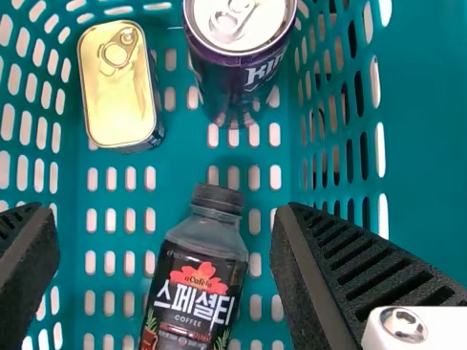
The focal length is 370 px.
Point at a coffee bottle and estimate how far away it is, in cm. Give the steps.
Pixel: (191, 305)
Edges: (149, 292), (237, 312)
Size in the image = √((237 - 149)² + (312 - 292)²) = 90 px
Real size ≈ 6.3 cm
Distance from the camera = focal length × real size / size in the image = 370 × 6.3 / 90 = 25.9 cm
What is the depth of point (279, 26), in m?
0.179
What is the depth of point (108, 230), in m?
0.335
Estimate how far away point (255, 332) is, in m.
0.312
